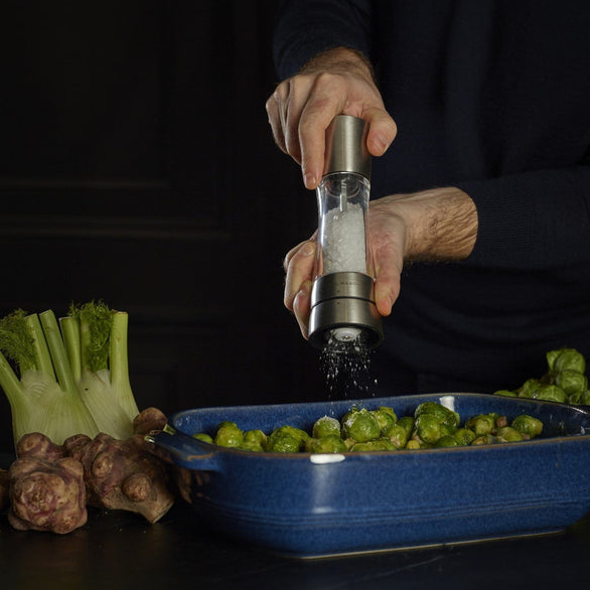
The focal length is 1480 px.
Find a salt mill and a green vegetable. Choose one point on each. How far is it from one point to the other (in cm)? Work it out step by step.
Salt mill: at (343, 243), depth ≈ 122.5 cm
Green vegetable: at (63, 372), depth ≈ 138.4 cm
Gap in the image plane ≈ 28.7 cm
Depth gap = 138.4 − 122.5 = 15.9 cm
Distance = √(gap in the image plane² + depth gap²) = √(28.7² + 15.9²) = 32.8 cm
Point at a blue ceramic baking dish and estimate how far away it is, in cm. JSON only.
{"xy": [391, 478], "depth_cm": 108.8}
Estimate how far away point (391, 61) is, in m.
1.752
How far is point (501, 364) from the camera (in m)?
1.716
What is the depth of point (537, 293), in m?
1.723
